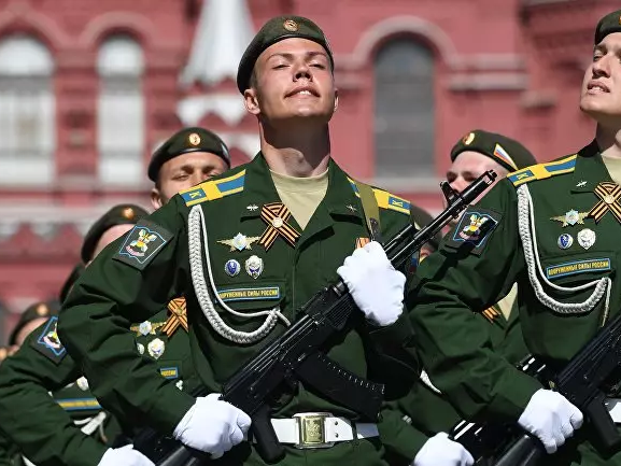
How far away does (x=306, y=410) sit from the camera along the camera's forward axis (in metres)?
12.8

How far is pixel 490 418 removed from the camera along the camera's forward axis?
12785 millimetres

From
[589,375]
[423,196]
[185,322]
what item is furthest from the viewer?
[423,196]

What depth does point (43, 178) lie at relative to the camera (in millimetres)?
53821

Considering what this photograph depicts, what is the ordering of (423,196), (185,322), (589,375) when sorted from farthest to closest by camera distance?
(423,196) > (185,322) > (589,375)

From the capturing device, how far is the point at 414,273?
13.3 metres

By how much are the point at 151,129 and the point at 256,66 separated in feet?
131

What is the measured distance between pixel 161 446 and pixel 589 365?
172 cm

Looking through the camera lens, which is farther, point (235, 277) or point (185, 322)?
point (185, 322)

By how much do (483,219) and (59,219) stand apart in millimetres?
39087

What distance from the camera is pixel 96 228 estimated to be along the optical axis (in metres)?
18.3

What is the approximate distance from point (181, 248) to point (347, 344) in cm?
61

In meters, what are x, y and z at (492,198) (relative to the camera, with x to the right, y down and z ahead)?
(0.58, -0.11, 13.19)

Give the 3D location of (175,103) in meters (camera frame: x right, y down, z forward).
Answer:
(-1.74, -1.67, 53.45)

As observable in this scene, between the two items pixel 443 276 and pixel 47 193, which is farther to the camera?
pixel 47 193

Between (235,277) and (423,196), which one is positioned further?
(423,196)

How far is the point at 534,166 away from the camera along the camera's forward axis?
13.4 metres

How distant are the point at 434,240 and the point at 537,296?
5325 mm

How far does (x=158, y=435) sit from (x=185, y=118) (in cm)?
3563

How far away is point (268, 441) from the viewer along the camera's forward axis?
12581 mm

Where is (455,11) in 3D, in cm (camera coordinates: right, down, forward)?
(189, -289, 5382)

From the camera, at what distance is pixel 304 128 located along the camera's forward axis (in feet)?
43.4

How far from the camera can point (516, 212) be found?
13112 mm
